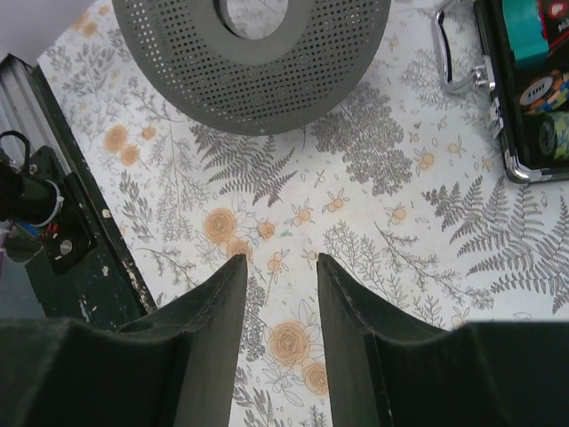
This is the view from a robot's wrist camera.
The perforated flange lies ahead of the gripper tips, along the gripper axis, by 6.9 inches.
The left/right displacement of the spool at pixel column 554, row 131 relative to the tool tip is 8.2 inches right.
The spool at pixel column 554, row 131 appears at a camera distance of 10.4 inches.
The lateral move that lines the hand up with the perforated flange is 0.4 inches left.
